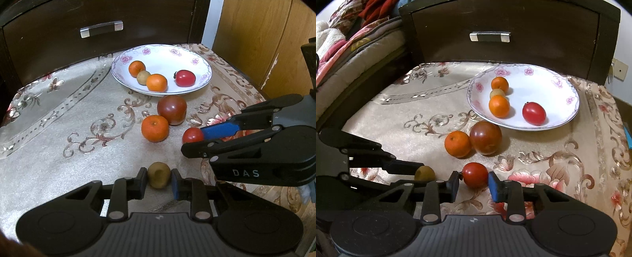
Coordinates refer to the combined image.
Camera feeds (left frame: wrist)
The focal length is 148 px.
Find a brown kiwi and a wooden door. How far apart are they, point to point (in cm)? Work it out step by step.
Brown kiwi: at (159, 175), depth ≈ 14.7 cm
Wooden door: at (257, 39), depth ≈ 50.0 cm
Gap in the image plane ≈ 73.3 cm
Depth gap = 50.0 - 14.7 = 35.3 cm
Total distance = √(gap in the image plane² + depth gap²) = √(73.3² + 35.3²) = 81.4 cm
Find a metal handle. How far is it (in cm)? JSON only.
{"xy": [102, 28], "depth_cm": 22.4}
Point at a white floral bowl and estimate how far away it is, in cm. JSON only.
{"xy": [205, 65], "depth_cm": 25.4}
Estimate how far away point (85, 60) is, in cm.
27.8
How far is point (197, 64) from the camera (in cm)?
27.2
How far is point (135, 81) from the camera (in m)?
0.24
